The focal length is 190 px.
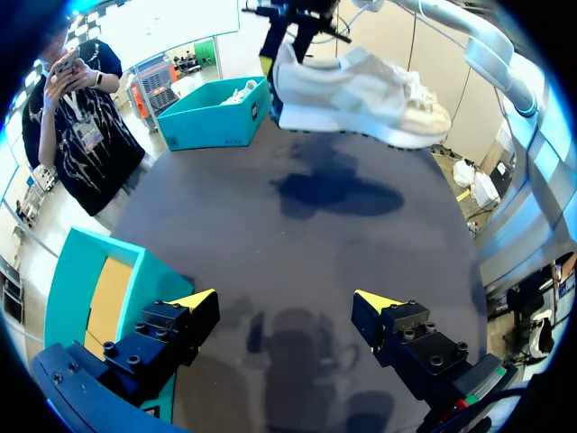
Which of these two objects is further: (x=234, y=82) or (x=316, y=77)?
(x=234, y=82)

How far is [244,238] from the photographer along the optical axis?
13.76 inches

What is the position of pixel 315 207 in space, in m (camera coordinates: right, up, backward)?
(0.059, 0.026, -0.387)

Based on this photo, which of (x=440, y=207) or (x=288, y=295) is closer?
(x=288, y=295)

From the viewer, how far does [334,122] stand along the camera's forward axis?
219 millimetres

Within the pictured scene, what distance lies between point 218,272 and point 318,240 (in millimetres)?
189

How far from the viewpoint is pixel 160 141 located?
86.76 inches

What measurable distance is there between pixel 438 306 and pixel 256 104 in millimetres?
721

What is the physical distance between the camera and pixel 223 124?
46.5 cm

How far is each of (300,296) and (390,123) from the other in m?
0.284

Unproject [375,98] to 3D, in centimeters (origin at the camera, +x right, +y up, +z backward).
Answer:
(10.7, 14.7, -17.7)

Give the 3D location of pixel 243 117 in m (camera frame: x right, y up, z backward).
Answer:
(-0.116, 0.276, -0.451)

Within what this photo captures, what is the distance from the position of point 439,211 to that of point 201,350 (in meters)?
0.597

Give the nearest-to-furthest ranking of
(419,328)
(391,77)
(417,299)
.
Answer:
(419,328), (391,77), (417,299)

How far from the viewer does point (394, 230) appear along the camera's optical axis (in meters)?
0.351

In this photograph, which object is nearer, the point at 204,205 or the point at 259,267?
the point at 259,267

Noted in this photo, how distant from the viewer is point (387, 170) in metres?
0.459

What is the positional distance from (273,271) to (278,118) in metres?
0.237

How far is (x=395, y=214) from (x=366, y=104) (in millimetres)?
269

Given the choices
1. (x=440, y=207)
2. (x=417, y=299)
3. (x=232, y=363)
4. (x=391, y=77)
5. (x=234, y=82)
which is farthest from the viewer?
(x=234, y=82)

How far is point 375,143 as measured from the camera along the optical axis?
1.755ft

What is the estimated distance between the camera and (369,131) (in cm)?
21.6

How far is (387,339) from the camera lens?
6.0cm
